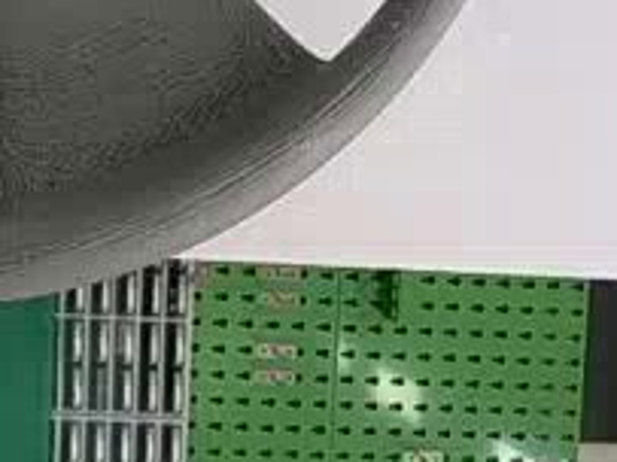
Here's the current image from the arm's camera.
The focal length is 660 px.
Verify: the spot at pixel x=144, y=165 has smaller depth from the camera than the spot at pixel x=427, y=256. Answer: yes
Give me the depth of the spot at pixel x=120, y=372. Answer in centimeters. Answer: 104.0 centimeters
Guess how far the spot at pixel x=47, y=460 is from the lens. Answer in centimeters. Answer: 100.0 centimeters
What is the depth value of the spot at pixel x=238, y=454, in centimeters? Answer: 121.4 centimeters
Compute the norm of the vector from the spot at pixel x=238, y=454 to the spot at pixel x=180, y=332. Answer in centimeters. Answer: 31.0 centimeters
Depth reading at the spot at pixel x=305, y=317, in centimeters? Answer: 124.5 centimeters
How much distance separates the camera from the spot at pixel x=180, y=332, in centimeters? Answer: 105.8 centimeters
